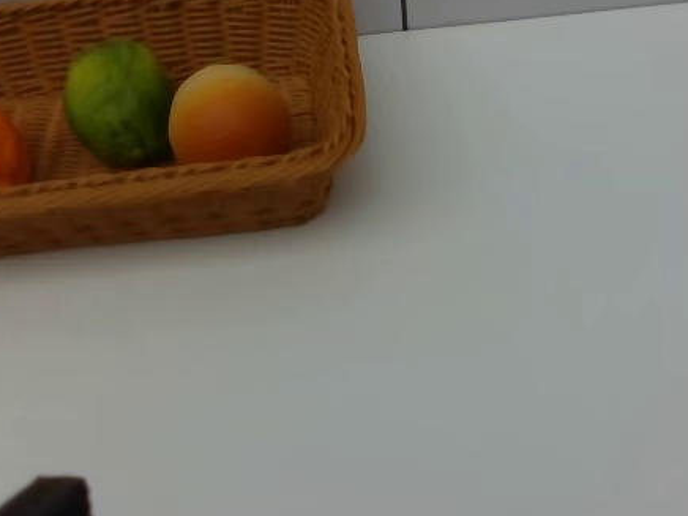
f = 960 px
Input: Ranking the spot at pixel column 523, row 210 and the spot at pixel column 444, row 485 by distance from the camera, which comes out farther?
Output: Probably the spot at pixel column 523, row 210.
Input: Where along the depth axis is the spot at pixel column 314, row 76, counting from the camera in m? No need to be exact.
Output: The camera is 0.63 metres from the spot at pixel column 314, row 76.
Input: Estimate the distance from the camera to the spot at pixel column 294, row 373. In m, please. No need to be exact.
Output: Around 0.48 metres.
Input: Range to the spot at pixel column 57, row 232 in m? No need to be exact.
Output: Somewhere near 0.54 metres.
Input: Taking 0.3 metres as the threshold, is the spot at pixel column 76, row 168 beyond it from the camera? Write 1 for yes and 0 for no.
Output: 1
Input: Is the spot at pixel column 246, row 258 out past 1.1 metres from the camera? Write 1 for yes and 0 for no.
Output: 0
